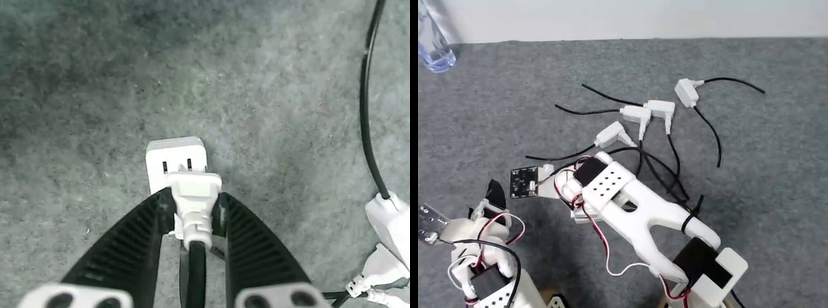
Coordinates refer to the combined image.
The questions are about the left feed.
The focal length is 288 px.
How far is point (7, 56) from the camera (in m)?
0.134
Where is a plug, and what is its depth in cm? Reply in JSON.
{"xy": [193, 199], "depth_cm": 12.5}
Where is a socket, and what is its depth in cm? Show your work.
Pixel: (174, 161)
Edges: (147, 168), (206, 158)
Apparent span = sqrt((206 - 147)^2 + (168 - 158)^2) = 60 px
Actual span ≈ 3.0 cm
Depth = focal length * actual span / apparent span = 288 * 3.0 / 60 = 14.4 cm
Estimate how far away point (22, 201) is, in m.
0.156
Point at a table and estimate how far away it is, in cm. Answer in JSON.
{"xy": [77, 96], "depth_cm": 14.4}
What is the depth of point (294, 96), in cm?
15.9
